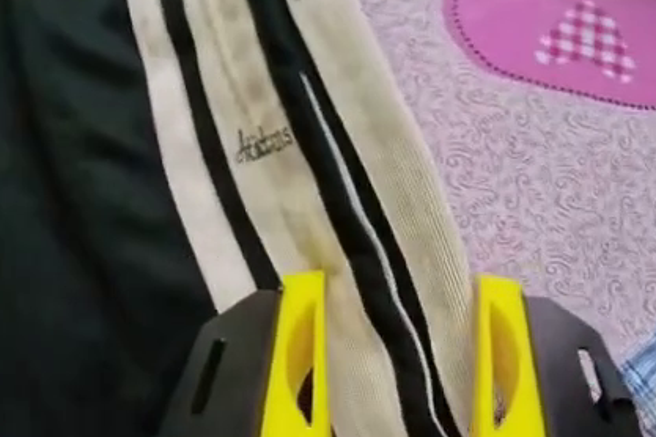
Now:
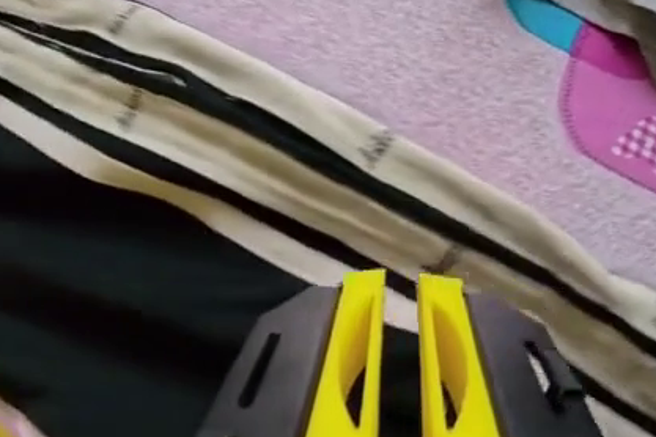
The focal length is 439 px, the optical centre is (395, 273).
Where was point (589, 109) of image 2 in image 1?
[488, 12]
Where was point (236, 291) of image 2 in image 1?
[89, 356]
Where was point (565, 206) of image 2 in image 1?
[481, 150]
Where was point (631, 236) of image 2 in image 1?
[591, 171]
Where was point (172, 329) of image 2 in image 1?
[45, 409]
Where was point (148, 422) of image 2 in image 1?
out of view
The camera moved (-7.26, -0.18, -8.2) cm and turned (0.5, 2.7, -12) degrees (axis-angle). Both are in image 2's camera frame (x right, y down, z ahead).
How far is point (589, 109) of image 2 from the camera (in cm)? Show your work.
Same point in image 1: (488, 12)
Lens distortion: too large to triangulate
Estimated depth: about 28.0 cm
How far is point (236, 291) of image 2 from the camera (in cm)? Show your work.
Same point in image 1: (89, 356)
Lens distortion: too large to triangulate
Estimated depth: about 26.8 cm
